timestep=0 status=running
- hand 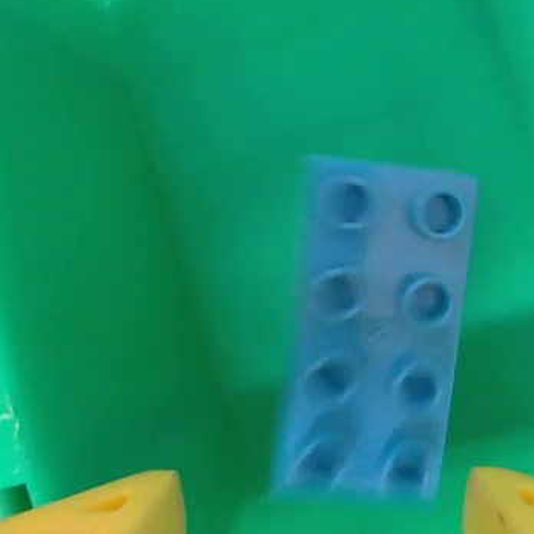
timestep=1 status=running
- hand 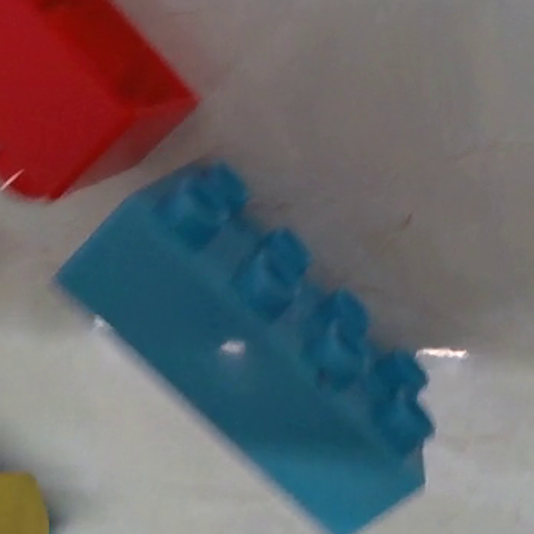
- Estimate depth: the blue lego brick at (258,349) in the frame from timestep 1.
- Depth: 9.1 cm.
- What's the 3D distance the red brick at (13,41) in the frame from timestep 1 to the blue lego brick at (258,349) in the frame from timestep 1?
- Estimated: 5.4 cm.
